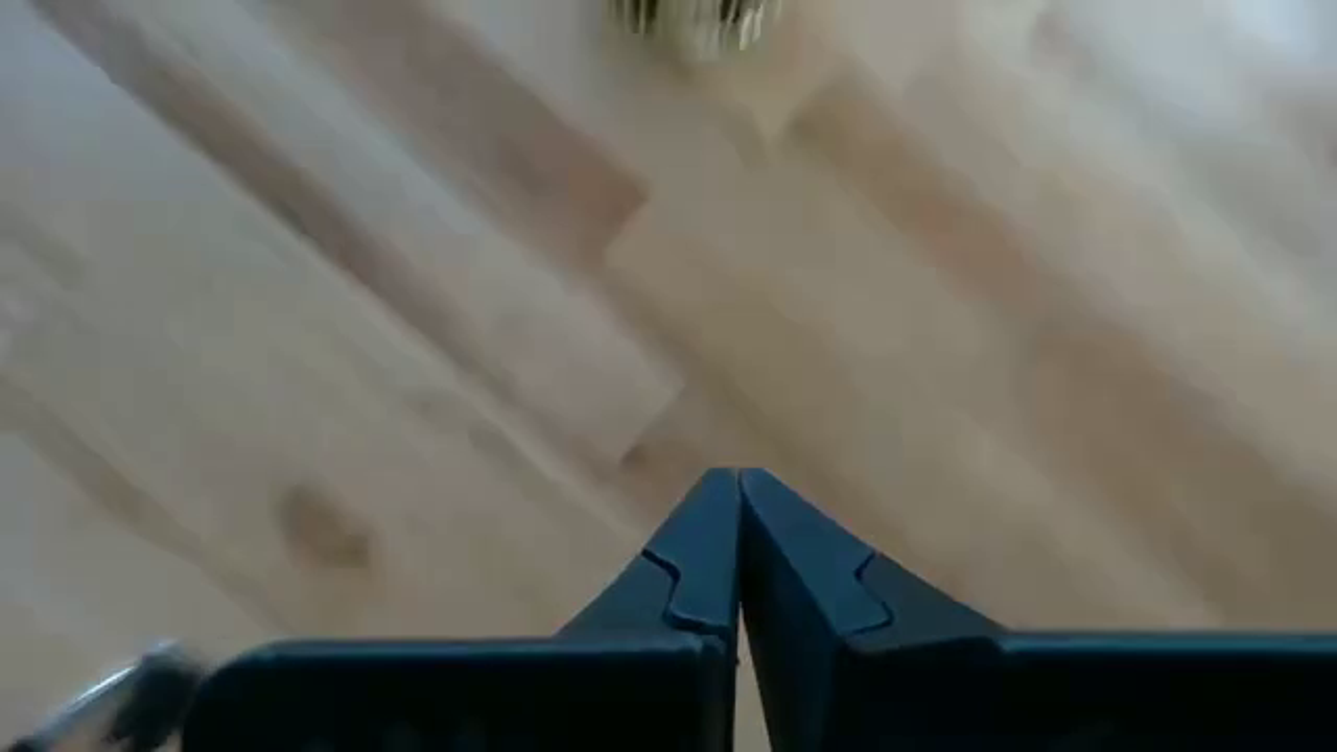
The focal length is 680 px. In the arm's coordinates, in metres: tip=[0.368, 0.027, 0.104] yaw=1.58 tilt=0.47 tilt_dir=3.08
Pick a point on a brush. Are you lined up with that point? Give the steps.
Brush: pixel (95, 696)
Spot straight below the gripper: (703, 475)
Error right in the picture ≈ -0.178 m
Error up in the picture ≈ -0.063 m
Picture right, in the arm's axes = (cos(yaw), sin(yaw)) = (cos(1.58), sin(1.58)) = (-0.009, 1.000)
Picture up, in the arm's axes = (-sin(yaw), cos(yaw)) = (-1.000, -0.009)
Move = error right × picture right + error up × picture up = -0.178 × (-0.009, 1.000) + (-0.063) × (-1.000, -0.009) = (0.065, -0.177) m
Target = tip + move = (0.368, 0.027) + (0.065, -0.177) = (0.433, -0.150) m
Length of the move = √(0.065² + (-0.177)²) = 0.189 m
Lined up (within 0.02 m)? 0.189 ≥ 0.02, so no
